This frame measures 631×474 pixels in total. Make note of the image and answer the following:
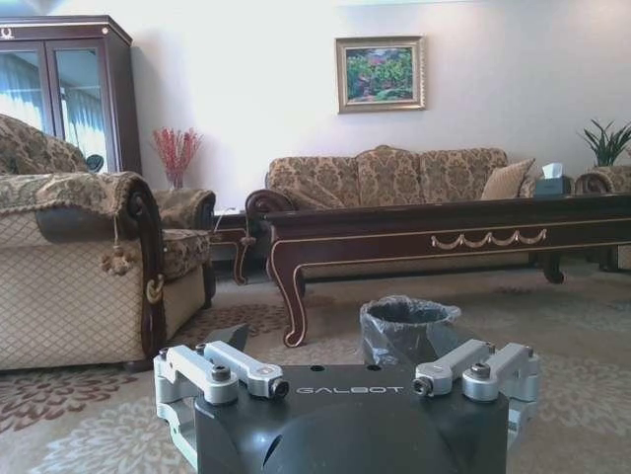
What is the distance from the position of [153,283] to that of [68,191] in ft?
1.304

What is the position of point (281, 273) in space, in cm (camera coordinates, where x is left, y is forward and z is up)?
(13.2, 143.7, -11.2)

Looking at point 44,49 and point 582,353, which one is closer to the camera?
point 582,353

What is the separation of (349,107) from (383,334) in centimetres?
297.6

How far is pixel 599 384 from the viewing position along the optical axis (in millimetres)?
1036

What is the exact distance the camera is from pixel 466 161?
3.234 m

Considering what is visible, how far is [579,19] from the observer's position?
3.491m

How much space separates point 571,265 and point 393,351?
2548mm

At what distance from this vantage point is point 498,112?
3523 mm

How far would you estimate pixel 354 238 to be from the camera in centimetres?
143.8

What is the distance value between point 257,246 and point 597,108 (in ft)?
10.987

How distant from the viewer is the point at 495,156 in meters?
3.252

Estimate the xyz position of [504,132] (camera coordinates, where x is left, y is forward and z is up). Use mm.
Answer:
(-1715, 3540, 1006)

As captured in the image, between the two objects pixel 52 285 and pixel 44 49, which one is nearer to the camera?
pixel 52 285

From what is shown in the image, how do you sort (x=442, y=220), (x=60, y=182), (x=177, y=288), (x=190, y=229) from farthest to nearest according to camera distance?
(x=190, y=229), (x=177, y=288), (x=442, y=220), (x=60, y=182)

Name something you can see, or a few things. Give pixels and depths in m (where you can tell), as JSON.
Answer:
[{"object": "dark glass cabinet", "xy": [70, 89]}, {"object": "framed painting", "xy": [380, 74], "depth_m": 3.447}]

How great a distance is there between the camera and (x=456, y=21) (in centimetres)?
344.3

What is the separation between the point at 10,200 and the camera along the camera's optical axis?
1.079 metres
